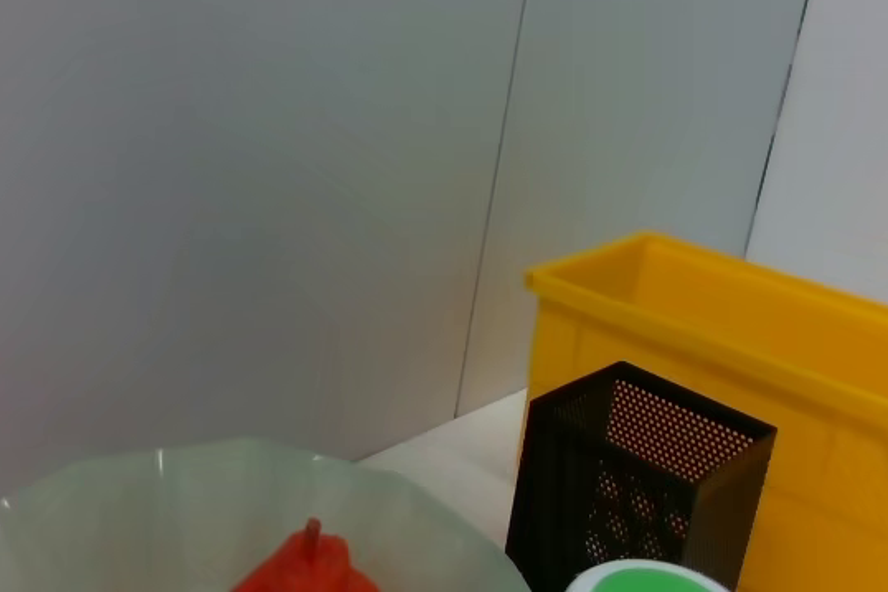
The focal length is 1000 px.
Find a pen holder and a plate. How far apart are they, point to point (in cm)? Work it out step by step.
Pen holder: pixel (641, 477), depth ≈ 35.9 cm
Plate: pixel (119, 510), depth ≈ 39.7 cm
Difference across the image ≈ 19.6 cm
Depth difference = 39.7 - 35.9 = 3.8 cm
Straight-line distance = √(difference across the image² + depth difference²) = √(19.6² + 3.8²) = 20.0 cm
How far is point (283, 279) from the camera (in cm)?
45.9
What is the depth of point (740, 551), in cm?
40.2
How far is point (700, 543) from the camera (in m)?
0.362
